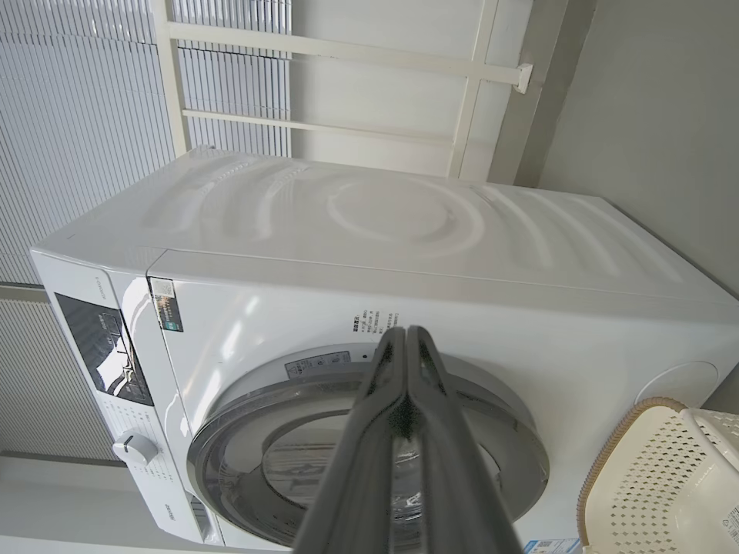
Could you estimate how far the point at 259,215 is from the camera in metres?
0.510

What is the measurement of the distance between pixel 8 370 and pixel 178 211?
1.997 metres

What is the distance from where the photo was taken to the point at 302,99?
1163 mm

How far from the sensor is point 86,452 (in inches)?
80.54

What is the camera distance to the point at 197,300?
39.8 centimetres

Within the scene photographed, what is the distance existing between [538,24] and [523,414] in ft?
3.485

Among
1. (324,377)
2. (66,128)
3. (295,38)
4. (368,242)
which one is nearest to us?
(324,377)

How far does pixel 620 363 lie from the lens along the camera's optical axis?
0.427 metres

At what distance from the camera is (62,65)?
117.8cm

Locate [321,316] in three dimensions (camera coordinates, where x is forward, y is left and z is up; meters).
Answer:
(0.404, 0.050, -0.042)

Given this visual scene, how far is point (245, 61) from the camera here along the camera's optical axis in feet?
3.754

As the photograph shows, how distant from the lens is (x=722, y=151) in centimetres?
48.6

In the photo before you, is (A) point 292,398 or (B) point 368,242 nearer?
(A) point 292,398

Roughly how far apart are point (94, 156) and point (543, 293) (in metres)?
1.511

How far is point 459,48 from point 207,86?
2.542 ft

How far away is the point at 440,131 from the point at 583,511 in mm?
1043

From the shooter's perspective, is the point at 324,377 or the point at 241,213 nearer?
the point at 324,377

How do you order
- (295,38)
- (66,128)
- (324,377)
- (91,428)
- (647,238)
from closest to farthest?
1. (324,377)
2. (647,238)
3. (295,38)
4. (66,128)
5. (91,428)

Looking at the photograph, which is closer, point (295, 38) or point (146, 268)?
point (146, 268)

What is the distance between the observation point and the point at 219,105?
1.211m

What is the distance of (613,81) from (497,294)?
0.670 meters

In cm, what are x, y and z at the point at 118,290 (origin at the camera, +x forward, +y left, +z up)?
(39.8, 25.6, -1.4)

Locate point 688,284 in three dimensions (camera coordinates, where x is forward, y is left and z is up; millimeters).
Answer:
(451, -411, -10)
